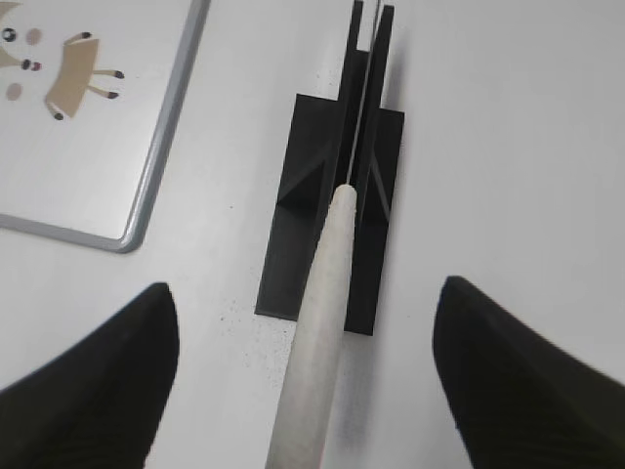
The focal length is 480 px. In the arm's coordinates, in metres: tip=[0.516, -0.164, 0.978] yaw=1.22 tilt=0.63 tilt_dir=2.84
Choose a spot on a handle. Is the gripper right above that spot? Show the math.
Handle: at (322, 322)
Where the gripper would land: (312, 315)
Gap right in the image ~ 0.004 m
Gap up in the image ~ -0.002 m
Image right, in the arm's axes = (cos(yaw), sin(yaw)) = (cos(1.22), sin(1.22)) = (0.344, 0.939)
Image up, in the arm's axes = (-sin(yaw), cos(yaw)) = (-0.939, 0.344)
Move = gap right * image right + gap up * image up = 0.004 * (0.344, 0.939) + (-0.002) * (-0.939, 0.344) = (0.003, 0.003) m
Target = tip + move = (0.516, -0.164) + (0.003, 0.003) = (0.519, -0.161) m
Distance to move = sqrt(0.003**2 + 0.003**2) = 0.004 m
Lined up (within 0.02 m)? 0.004 < 0.02, so yes
